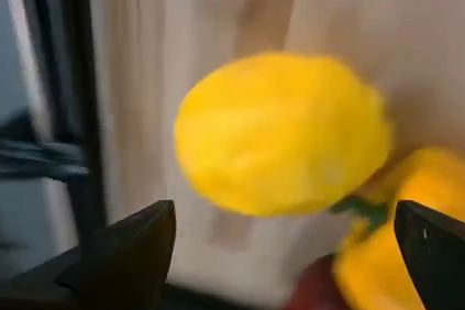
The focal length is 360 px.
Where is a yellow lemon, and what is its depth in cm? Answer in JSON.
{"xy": [283, 132], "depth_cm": 11.2}
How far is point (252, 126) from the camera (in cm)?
11.4
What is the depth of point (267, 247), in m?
0.216
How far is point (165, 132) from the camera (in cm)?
19.0
